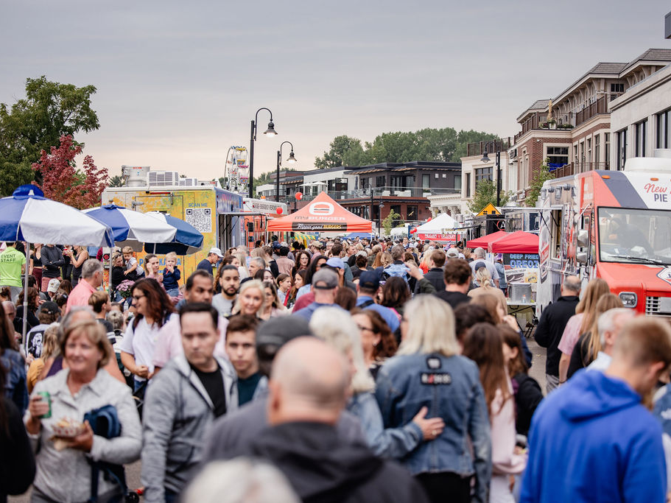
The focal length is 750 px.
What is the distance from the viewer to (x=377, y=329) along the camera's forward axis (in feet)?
16.5

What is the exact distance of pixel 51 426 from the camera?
3928mm

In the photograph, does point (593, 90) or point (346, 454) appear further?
point (593, 90)

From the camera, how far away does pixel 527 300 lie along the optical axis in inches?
633

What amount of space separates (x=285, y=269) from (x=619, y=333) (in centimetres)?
1222

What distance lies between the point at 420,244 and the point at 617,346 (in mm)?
30052

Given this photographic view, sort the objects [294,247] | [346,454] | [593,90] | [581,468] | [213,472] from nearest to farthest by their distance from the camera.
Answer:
[213,472], [346,454], [581,468], [294,247], [593,90]

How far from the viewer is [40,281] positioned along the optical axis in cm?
1736

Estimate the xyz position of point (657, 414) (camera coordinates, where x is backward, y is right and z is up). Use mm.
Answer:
(-4213, 1825, -923)

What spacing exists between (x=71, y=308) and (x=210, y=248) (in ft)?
45.3

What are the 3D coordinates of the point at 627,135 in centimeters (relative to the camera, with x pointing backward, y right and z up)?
(-3456, 1356, 538)

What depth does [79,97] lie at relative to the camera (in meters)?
49.7

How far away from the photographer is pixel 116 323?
813 cm

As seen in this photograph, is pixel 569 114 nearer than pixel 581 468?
No

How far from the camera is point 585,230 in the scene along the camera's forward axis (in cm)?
1118

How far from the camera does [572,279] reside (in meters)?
8.37

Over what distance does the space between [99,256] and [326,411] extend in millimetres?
15250

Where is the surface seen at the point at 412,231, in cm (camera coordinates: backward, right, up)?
(-3406, 353, 91)

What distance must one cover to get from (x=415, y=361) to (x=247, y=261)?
438 inches

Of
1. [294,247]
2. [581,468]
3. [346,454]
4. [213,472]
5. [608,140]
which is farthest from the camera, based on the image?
[608,140]

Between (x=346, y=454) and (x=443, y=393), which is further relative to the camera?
(x=443, y=393)

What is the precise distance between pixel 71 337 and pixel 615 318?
3472mm

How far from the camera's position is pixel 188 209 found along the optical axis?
63.3 feet
